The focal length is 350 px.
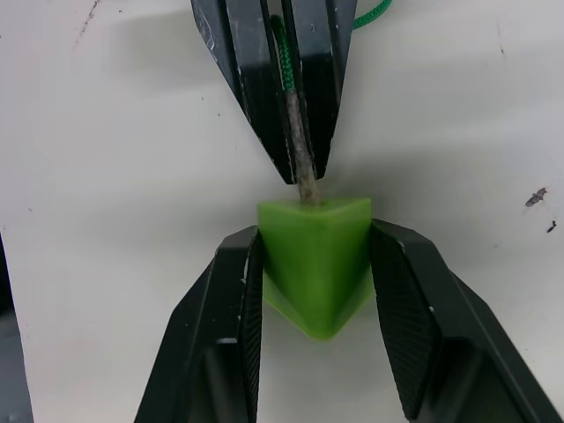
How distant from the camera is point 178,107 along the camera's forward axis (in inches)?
4.36

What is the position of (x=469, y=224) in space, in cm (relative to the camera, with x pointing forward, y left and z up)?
(10.3, -5.6, -0.5)

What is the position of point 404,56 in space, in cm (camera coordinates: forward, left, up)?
(10.8, -3.8, 4.8)

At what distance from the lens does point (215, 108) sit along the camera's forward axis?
4.30 inches

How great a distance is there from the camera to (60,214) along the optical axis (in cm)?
11.0

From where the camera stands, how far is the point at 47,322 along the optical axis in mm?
107

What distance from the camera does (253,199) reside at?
10.5cm

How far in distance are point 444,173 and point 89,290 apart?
0.12 metres

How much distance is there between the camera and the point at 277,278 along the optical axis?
91 millimetres

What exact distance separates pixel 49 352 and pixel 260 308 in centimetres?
7.3

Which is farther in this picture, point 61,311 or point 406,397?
point 61,311

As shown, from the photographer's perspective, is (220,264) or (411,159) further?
(411,159)

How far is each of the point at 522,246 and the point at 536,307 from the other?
18mm

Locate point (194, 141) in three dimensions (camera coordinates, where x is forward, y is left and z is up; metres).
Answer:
(0.109, 0.028, 0.021)

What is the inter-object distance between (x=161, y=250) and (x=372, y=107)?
0.08 meters

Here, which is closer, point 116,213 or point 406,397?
point 406,397

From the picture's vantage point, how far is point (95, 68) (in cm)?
11.4

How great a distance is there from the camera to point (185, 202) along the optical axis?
107mm

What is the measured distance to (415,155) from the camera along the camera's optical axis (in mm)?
105

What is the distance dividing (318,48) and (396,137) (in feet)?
0.14

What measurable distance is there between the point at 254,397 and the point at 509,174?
0.10 meters
